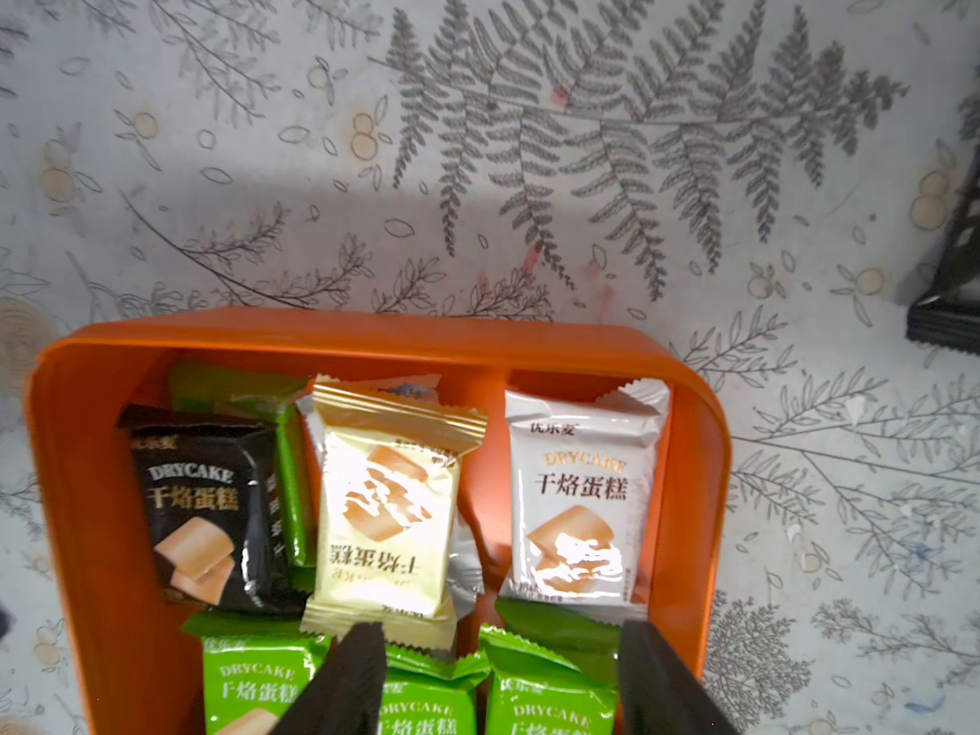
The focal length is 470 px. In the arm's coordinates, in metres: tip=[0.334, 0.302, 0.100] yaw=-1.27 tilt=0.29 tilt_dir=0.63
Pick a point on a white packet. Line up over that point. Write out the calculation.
White packet: at (584, 447)
Spot straight below the gripper: (522, 505)
Error right in the picture ≈ 0.019 m
Error up in the picture ≈ 0.021 m
Picture right, in the arm's axes = (cos(yaw), sin(yaw)) = (cos(-1.27), sin(-1.27)) = (0.296, -0.955)
Picture up, in the arm's axes = (-sin(yaw), cos(yaw)) = (0.955, 0.296)
Move = error right · picture right + error up · picture up = 0.019 · (0.296, -0.955) + 0.021 · (0.955, 0.296) = (0.026, -0.012) m
New position = tip + move = (0.334, 0.302) + (0.026, -0.012) = (0.360, 0.290) m
Distance to move = √(0.026² + (-0.012)²) = 0.029 m
Already lined up (within 0.02 m)? 0.029 ≥ 0.02, so no
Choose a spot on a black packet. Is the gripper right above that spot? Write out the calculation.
Black packet: at (205, 458)
Spot straight below the gripper: (522, 505)
Error right in the picture ≈ -0.102 m
Error up in the picture ≈ 0.017 m
Picture right, in the arm's axes = (cos(yaw), sin(yaw)) = (cos(-1.27), sin(-1.27)) = (0.296, -0.955)
Picture up, in the arm's axes = (-sin(yaw), cos(yaw)) = (0.955, 0.296)
Move = error right · picture right + error up · picture up = -0.102 · (0.296, -0.955) + 0.017 · (0.955, 0.296) = (-0.014, 0.102) m
New position = tip + move = (0.334, 0.302) + (-0.014, 0.102) = (0.320, 0.404) m
Distance to move = √((-0.014)² + 0.102²) = 0.103 m
Lined up (within 0.02 m)? 0.103 ≥ 0.02, so no
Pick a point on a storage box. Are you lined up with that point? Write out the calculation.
Storage box: at (104, 369)
Spot straight below the gripper: (522, 505)
Error right in the picture ≈ -0.127 m
Error up in the picture ≈ 0.044 m
Picture right, in the arm's axes = (cos(yaw), sin(yaw)) = (cos(-1.27), sin(-1.27)) = (0.296, -0.955)
Picture up, in the arm's axes = (-sin(yaw), cos(yaw)) = (0.955, 0.296)
Move = error right · picture right + error up · picture up = -0.127 · (0.296, -0.955) + 0.044 · (0.955, 0.296) = (0.004, 0.134) m
New position = tip + move = (0.334, 0.302) + (0.004, 0.134) = (0.338, 0.436) m
Distance to move = √(0.004² + 0.134²) = 0.134 m
Lined up (within 0.02 m)? 0.134 ≥ 0.02, so no
